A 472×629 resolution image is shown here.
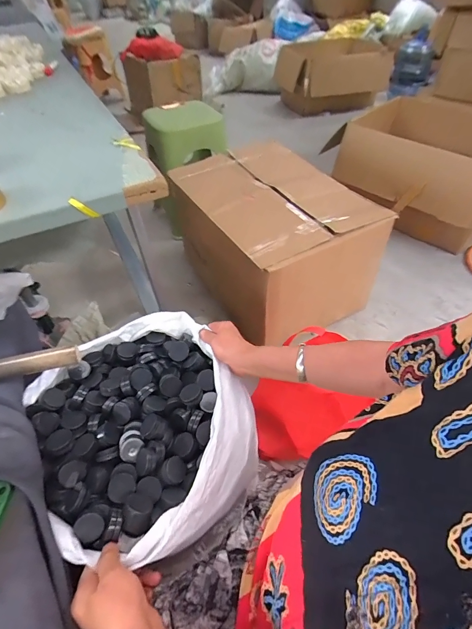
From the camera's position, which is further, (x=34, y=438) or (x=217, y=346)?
(x=217, y=346)

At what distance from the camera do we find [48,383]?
51.6 centimetres

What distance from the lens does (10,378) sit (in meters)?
0.475

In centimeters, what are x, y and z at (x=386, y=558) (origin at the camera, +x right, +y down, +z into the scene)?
(9.9, 16.1, 21.9)

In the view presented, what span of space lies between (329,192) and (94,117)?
2.296 feet

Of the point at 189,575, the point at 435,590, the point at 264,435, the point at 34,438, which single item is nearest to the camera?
the point at 435,590

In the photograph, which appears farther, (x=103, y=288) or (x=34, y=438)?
(x=103, y=288)

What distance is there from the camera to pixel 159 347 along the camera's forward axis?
1.945ft

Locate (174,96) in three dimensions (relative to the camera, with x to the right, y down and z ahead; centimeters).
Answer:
(-45.4, -160.2, 244.1)

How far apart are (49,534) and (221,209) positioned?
92.2cm

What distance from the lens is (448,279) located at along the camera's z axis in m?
1.338

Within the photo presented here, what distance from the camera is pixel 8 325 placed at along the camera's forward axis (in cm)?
55.9

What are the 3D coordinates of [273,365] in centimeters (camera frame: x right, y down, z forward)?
(5.8, 7.8, 51.2)

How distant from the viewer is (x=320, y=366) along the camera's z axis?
49.1 cm

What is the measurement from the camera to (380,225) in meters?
0.932

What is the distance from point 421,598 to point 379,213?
3.124ft

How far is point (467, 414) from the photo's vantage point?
0.706 feet

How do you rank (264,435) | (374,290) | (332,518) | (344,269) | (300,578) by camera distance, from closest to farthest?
(332,518), (300,578), (264,435), (344,269), (374,290)

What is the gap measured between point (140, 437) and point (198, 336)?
0.631 ft

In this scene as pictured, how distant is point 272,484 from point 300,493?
0.178 metres

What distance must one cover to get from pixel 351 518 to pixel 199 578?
241mm

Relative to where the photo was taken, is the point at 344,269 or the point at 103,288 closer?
the point at 344,269

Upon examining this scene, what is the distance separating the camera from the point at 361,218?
96.0 cm
